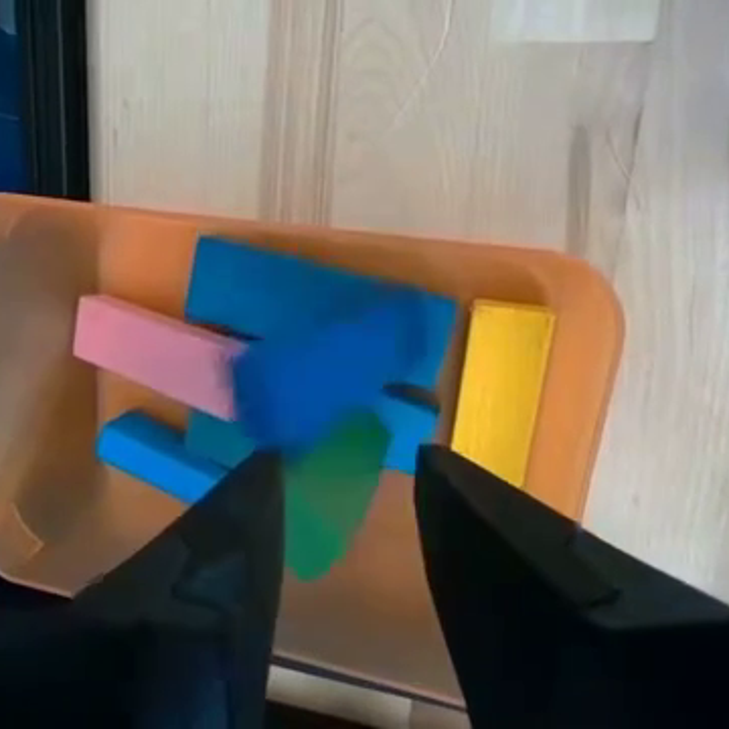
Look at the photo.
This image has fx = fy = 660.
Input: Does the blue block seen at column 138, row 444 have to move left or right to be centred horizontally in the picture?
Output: right
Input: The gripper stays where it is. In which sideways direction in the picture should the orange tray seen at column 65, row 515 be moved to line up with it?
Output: right
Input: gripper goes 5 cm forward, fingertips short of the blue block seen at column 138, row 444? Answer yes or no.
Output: yes
